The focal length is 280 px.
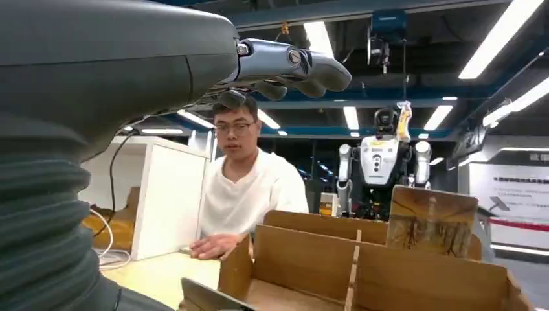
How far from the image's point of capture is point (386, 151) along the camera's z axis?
6.284ft

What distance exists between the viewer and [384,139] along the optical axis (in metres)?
1.958

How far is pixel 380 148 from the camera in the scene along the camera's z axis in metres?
1.936
